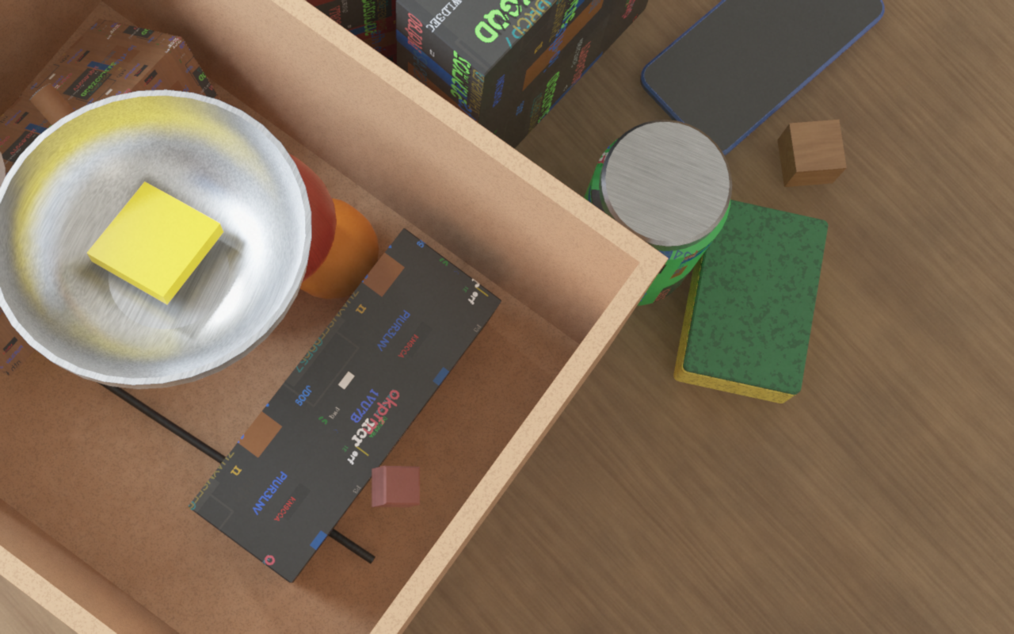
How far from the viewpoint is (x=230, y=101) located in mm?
960

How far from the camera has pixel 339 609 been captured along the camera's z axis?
2.943ft

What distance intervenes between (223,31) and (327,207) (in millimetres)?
119

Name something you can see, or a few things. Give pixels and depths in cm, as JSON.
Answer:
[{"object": "jar", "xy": [665, 194], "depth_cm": 82.2}]

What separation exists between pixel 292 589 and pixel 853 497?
1.132 feet

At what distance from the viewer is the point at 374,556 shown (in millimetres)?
901

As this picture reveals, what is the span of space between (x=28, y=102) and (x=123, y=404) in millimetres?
186

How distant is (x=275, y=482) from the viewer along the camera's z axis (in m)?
0.831

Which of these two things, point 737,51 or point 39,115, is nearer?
point 39,115

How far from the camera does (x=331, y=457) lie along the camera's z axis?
0.837 m

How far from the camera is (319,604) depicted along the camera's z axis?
2.942ft

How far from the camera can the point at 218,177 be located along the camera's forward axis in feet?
2.615

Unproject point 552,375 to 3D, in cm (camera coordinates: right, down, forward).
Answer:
(2.8, 3.6, 93.5)

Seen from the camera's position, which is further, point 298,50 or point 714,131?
point 714,131

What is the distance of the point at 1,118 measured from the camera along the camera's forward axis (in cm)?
86.9

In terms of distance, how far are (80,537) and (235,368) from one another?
13.4 centimetres

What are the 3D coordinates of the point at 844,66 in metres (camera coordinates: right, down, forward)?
(0.221, -0.164, 0.995)

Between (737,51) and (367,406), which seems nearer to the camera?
(367,406)
